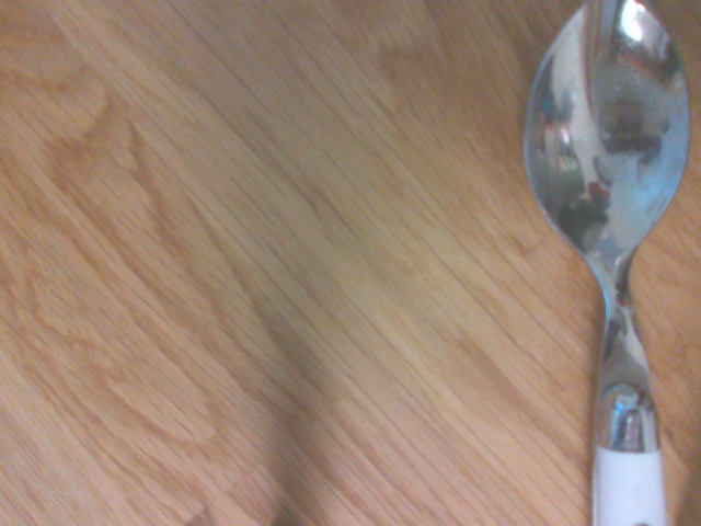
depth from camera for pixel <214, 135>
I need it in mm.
About 150 millimeters.
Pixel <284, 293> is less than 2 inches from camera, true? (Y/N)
N.
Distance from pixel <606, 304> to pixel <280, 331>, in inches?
About 2.9 inches.
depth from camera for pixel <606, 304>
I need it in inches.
About 5.9 inches.
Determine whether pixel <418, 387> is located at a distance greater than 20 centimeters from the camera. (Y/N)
N.
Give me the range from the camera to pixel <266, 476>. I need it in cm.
About 15.1 centimeters.
